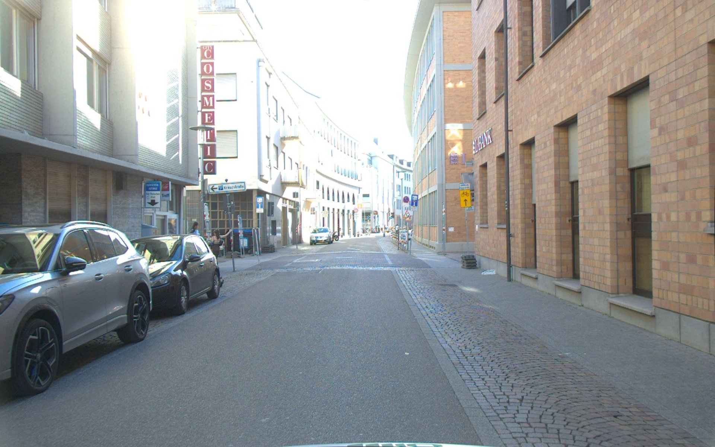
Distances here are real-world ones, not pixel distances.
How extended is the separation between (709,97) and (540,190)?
7129 millimetres

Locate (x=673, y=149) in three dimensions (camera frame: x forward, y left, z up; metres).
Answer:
(8.00, -4.13, 0.89)

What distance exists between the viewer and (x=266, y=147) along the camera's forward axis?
116 feet

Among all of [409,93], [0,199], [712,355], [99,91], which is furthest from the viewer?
[409,93]

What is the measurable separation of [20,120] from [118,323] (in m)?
6.08

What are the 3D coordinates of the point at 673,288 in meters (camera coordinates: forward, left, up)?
(8.05, -4.16, -0.88)

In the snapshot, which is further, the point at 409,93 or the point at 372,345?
the point at 409,93

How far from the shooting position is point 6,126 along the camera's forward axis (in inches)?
421

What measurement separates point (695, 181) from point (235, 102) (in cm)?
2979

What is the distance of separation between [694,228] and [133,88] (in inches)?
559

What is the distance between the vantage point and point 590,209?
1108cm

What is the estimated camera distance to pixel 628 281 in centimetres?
1003

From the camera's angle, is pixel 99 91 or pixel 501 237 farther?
pixel 501 237

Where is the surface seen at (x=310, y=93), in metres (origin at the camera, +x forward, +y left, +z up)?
(70.76, 6.28, 14.15)

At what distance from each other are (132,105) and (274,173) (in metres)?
23.5

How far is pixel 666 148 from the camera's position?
819 cm

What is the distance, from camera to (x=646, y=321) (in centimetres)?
888

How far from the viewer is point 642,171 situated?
1007 cm

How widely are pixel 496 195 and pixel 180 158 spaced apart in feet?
36.9

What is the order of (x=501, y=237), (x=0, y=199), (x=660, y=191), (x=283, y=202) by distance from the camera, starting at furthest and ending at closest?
(x=283, y=202) → (x=501, y=237) → (x=0, y=199) → (x=660, y=191)

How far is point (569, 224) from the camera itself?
13024 mm

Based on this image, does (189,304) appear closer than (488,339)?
No

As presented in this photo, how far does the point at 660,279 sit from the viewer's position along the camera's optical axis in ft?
27.6
